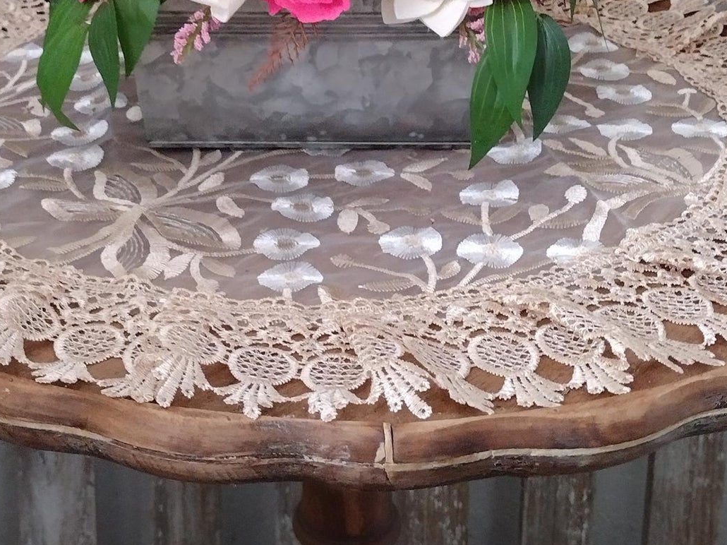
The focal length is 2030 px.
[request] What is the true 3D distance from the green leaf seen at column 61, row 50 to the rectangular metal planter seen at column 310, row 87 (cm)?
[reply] 17.0cm.
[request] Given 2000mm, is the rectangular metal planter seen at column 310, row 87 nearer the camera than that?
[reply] Yes.
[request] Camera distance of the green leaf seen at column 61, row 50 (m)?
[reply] 1.288m.
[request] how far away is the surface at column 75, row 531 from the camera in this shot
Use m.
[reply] 1.992m.
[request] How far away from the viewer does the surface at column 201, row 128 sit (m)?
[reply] 1.355m.
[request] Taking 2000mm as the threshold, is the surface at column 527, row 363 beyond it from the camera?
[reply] No.
